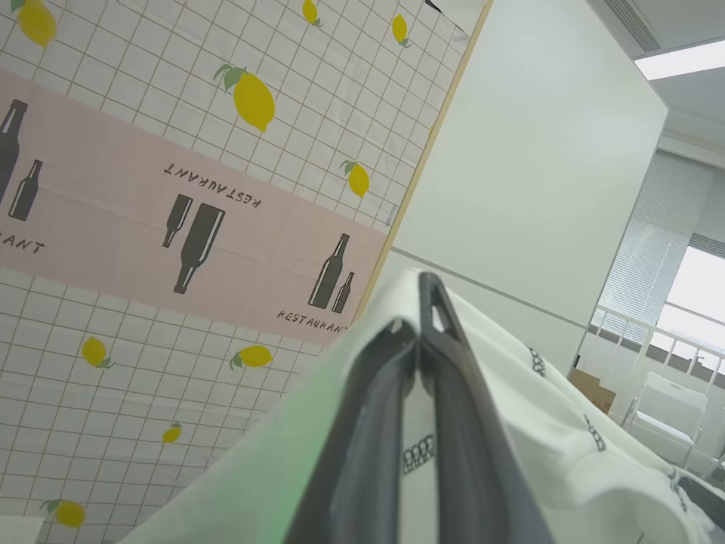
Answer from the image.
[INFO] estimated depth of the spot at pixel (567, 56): 1182 mm.
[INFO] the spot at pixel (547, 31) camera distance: 1122 mm.
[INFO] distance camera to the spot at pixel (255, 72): 688 mm.
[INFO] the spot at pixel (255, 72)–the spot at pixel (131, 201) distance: 315 mm.
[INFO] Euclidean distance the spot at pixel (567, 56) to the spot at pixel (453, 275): 859 mm.
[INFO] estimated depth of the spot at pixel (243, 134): 707 mm.
